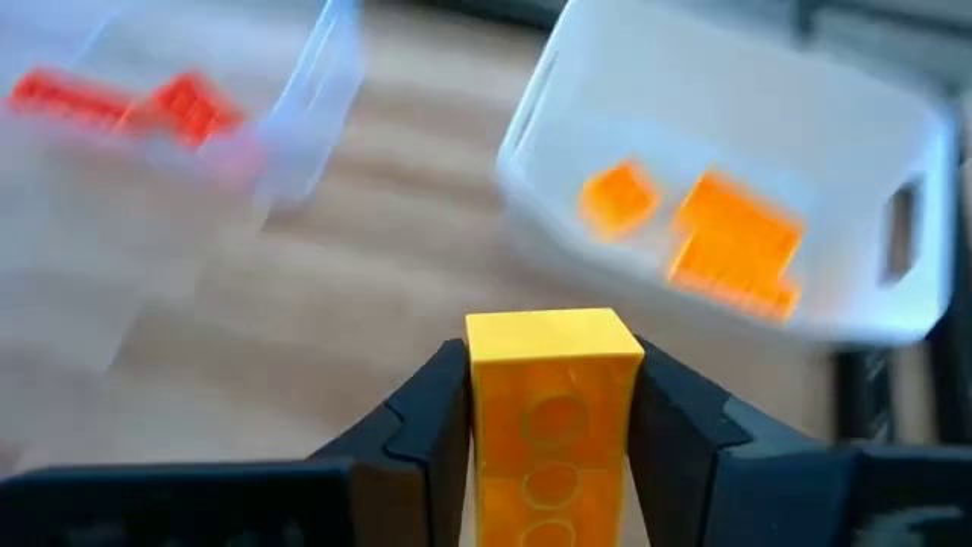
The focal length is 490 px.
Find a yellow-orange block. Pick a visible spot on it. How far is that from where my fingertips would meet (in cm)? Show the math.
Where the fingertips would meet: at (541, 357), depth ≈ 10.9 cm
Yellow-orange block: at (550, 409), depth ≈ 8.7 cm
Ahead = object depth - fingertip depth = 8.7 - 10.9 = -2.2 cm
Right of the fingertips ≈ -0.1 cm
Down from the fingertips ≈ 0.5 cm
Total distance = √(ahead² + right² + down²) = √((-2.2)² + (-0.1)² + 0.5²) = 2.3 cm
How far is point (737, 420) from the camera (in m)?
0.068
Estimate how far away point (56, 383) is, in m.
0.251
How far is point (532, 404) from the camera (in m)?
0.086
